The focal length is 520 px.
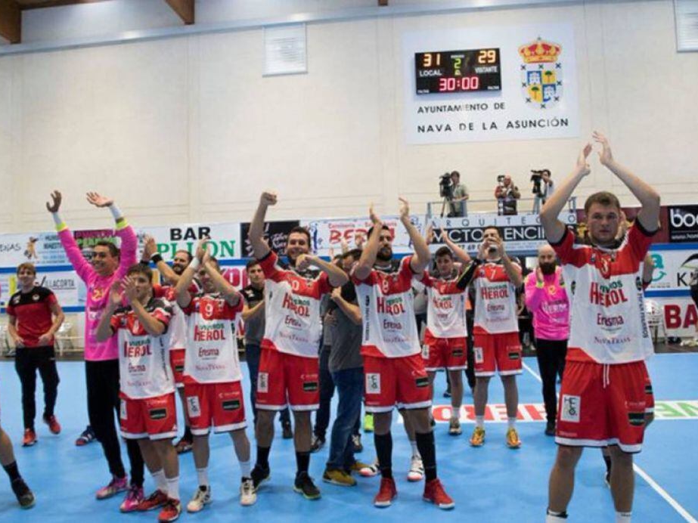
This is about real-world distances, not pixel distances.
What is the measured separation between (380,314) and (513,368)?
223 centimetres

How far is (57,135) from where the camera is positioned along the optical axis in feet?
53.3

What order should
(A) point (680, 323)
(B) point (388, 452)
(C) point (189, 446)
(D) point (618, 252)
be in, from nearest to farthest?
(D) point (618, 252) → (B) point (388, 452) → (C) point (189, 446) → (A) point (680, 323)

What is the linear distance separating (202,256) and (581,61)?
46.8 feet

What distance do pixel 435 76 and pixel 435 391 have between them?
9789 mm

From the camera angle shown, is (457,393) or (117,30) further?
(117,30)

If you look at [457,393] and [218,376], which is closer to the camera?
[218,376]

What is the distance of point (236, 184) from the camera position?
613 inches

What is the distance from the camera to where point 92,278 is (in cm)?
471

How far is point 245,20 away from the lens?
15.7 metres

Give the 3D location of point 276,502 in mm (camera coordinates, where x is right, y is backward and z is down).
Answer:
(-585, -4212, 1946)

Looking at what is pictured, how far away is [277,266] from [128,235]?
1266 millimetres

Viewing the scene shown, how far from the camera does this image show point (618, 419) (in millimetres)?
2931

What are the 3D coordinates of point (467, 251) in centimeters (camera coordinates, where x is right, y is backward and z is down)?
(289, -1281, -25)

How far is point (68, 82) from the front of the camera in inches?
641

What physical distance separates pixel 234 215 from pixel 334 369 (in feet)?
38.0

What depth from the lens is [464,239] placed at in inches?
514

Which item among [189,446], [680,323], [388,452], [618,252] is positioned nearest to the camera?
[618,252]

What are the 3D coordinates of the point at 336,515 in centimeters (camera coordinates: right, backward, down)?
(-9, -395, 191)

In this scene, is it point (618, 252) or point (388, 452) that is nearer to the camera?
point (618, 252)

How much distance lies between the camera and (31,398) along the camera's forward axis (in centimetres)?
628

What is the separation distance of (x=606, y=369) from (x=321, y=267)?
2.04 m

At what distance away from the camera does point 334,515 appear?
3.94m
